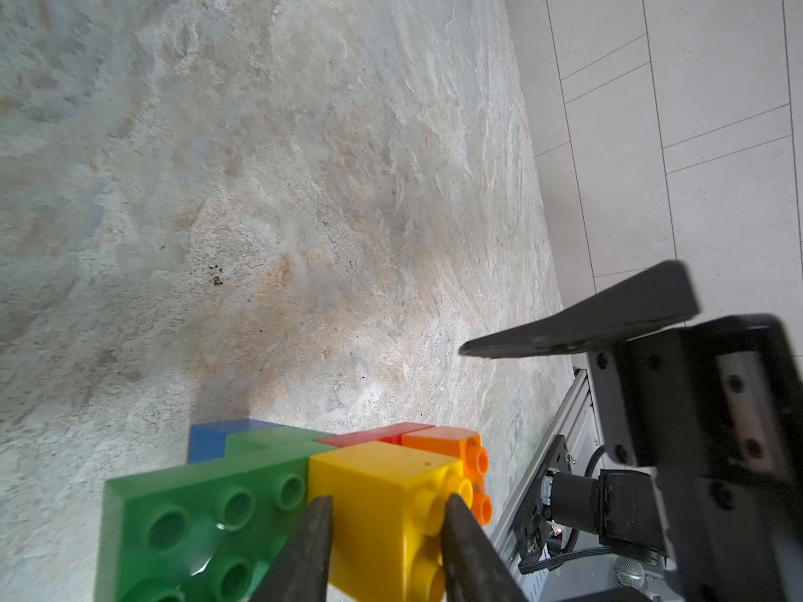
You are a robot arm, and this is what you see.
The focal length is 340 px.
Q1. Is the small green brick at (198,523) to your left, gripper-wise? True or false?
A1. True

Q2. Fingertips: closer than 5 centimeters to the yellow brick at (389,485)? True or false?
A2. True

